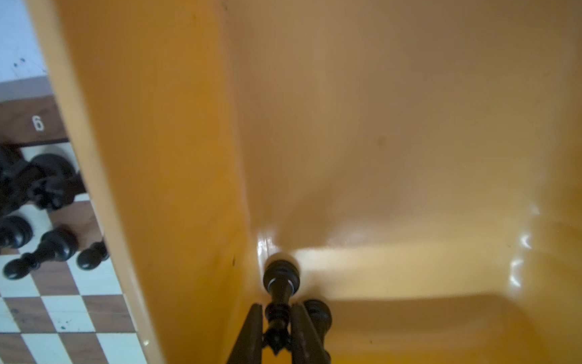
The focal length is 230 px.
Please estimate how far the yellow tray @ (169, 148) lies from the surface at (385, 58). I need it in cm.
Roughly 8.6 centimeters.
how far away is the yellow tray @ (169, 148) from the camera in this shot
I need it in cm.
Roughly 6.2 centimeters.
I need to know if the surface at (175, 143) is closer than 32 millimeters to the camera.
No.
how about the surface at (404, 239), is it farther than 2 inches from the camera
Yes.
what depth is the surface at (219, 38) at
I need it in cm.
Roughly 8.9 centimeters.
